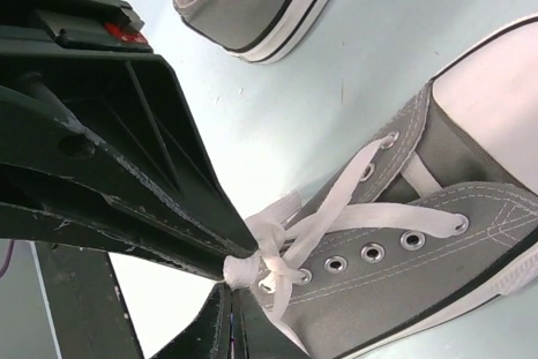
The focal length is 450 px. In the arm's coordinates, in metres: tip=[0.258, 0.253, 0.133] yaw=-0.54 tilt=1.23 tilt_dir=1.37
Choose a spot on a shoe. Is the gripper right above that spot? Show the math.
Shoe: pixel (468, 196)
Going straight down, the gripper lands at: (348, 301)
Offset right in the picture ≈ 0.056 m
Offset up in the picture ≈ 0.036 m
Picture right, in the arm's axes = (cos(yaw), sin(yaw)) = (cos(-0.54), sin(-0.54)) = (0.858, -0.514)
Picture up, in the arm's axes = (-sin(yaw), cos(yaw)) = (0.514, 0.858)
Move = offset right × picture right + offset up × picture up = 0.056 × (0.858, -0.514) + 0.036 × (0.514, 0.858) = (0.067, 0.002) m
New position = tip + move = (0.258, 0.253) + (0.067, 0.002) = (0.325, 0.255) m
Length of the move = √(0.067² + 0.002²) = 0.067 m
Lined up (within 0.02 m)? 0.067 ≥ 0.02, so no
